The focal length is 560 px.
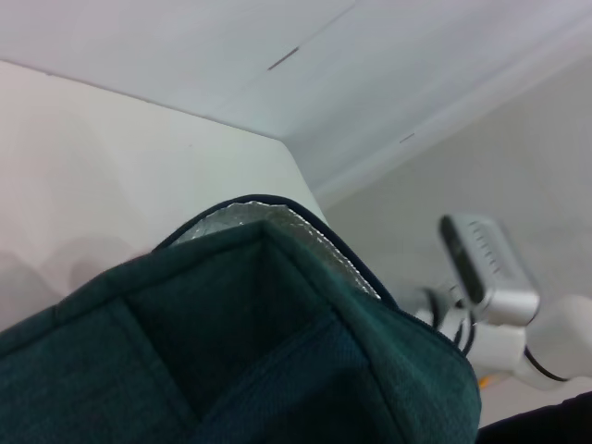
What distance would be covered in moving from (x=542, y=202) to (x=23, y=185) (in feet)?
4.211

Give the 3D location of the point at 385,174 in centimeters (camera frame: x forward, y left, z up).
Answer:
(148.5, -25.1, 13.3)

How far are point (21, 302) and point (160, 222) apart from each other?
181 millimetres

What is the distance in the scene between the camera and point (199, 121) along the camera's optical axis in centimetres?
68.5

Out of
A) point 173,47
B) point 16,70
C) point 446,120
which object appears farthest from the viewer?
point 446,120

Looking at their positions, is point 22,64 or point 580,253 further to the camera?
point 580,253

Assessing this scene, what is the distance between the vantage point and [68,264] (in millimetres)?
391

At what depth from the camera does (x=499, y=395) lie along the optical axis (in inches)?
60.53

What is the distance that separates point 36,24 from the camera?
1.348 feet

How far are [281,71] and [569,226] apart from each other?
100.8 centimetres

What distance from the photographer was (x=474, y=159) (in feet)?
4.641

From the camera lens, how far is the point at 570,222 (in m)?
1.385

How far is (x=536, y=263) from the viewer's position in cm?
142.7

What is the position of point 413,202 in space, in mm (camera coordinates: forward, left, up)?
(1480, -325, 59)

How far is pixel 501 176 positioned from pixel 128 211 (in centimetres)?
114.3

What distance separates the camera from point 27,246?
1.204 ft

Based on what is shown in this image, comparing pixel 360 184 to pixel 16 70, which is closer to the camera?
pixel 16 70

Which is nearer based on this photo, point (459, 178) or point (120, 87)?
point (120, 87)

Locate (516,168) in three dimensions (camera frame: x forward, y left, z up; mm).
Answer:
(1392, -555, 137)

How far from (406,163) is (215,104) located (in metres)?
0.877

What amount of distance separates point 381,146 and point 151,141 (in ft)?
2.467

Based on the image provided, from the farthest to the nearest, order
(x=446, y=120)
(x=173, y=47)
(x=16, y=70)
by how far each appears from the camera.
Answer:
1. (x=446, y=120)
2. (x=173, y=47)
3. (x=16, y=70)

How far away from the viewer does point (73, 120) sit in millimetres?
473
